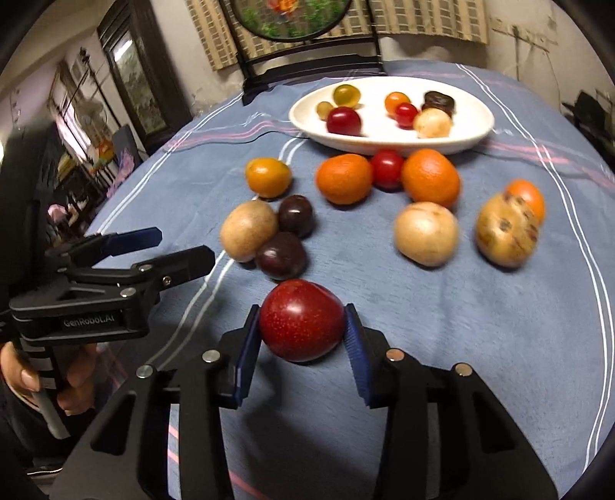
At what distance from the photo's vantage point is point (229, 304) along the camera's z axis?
153 mm

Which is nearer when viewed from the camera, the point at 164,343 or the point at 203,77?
the point at 164,343

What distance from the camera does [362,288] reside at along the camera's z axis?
134 mm

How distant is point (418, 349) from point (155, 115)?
1.91 meters

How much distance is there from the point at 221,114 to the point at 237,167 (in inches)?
12.64

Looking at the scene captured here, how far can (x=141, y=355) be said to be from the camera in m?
0.13

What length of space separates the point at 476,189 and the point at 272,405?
0.21 metres

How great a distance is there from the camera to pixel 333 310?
0.10 meters

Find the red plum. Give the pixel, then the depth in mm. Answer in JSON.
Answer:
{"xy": [302, 320], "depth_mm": 97}

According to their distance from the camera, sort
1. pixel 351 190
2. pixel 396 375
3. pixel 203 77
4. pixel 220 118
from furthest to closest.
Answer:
pixel 203 77
pixel 220 118
pixel 351 190
pixel 396 375

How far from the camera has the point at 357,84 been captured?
1.011 ft

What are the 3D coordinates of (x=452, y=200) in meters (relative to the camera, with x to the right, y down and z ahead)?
(0.099, -0.034, 0.133)

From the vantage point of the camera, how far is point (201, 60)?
40.50 inches

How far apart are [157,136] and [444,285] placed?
197.9 centimetres

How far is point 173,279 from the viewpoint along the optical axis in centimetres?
11.0

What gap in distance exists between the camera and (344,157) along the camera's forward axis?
16.8 centimetres

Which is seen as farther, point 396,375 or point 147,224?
point 147,224

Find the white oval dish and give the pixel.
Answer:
(477, 132)

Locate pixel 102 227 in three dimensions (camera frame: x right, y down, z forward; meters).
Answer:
(-0.358, -0.042, 0.305)
